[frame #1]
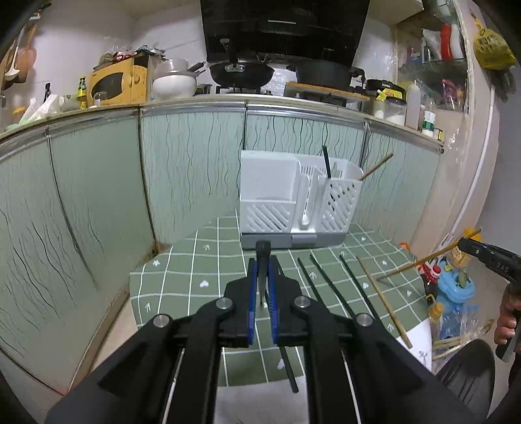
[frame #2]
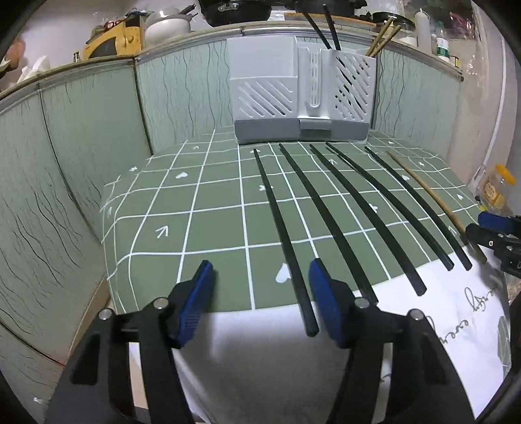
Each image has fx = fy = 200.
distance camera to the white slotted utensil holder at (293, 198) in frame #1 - 37 cm
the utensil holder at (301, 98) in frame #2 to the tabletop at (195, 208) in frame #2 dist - 23 cm
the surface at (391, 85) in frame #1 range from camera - 73 cm
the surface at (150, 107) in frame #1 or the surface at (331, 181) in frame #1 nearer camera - the surface at (331, 181) in frame #1
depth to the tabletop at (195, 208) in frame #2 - 18 cm
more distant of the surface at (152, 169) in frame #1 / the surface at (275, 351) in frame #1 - the surface at (152, 169) in frame #1
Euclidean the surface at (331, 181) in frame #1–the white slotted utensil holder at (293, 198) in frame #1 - 8 cm
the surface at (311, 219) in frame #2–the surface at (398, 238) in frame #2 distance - 8 cm
